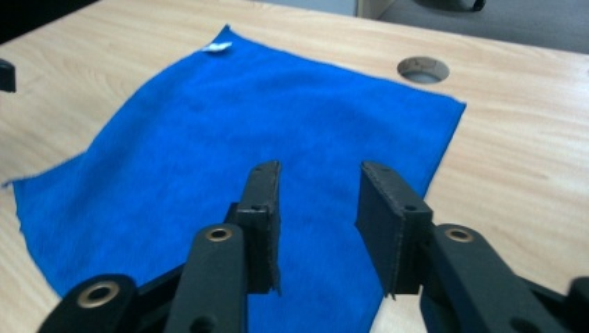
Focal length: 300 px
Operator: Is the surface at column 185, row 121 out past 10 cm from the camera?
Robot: Yes.
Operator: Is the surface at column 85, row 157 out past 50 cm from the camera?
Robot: No.
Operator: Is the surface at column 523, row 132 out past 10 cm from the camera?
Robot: Yes.
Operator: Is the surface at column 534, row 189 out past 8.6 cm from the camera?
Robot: Yes.
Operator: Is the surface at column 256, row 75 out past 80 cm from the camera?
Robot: No.
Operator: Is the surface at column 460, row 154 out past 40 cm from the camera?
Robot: No.
